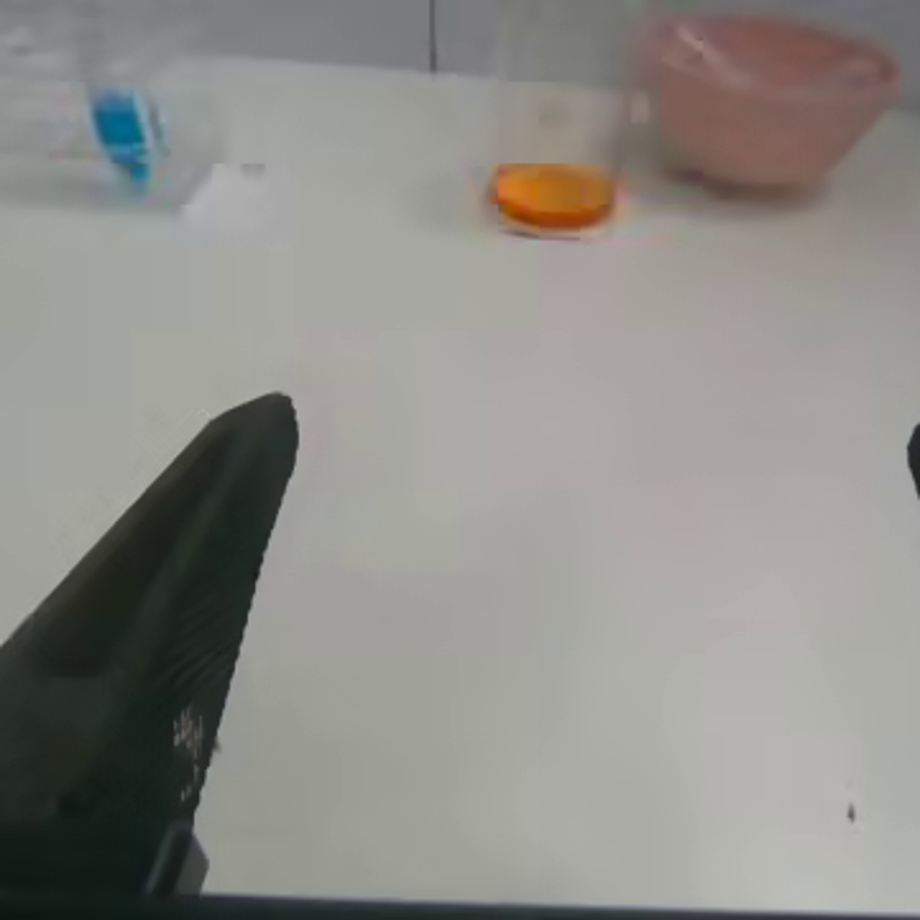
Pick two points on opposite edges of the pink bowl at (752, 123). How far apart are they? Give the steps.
Actual span ≈ 12.9 cm
Edges: (652, 102), (890, 102)
Span in pixels = 890 - 652 = 238 px
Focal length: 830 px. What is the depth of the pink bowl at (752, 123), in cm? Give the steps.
Distance from the camera = focal length · actual span / span in pixels = 830 · 12.9 / 238 = 45.0 cm
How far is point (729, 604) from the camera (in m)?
0.276
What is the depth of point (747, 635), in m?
0.268
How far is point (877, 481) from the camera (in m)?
0.325
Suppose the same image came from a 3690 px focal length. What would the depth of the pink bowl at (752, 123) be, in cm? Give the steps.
Distance from the camera = focal length · actual span / span in pixels = 3690 · 12.9 / 238 = 200.0 cm
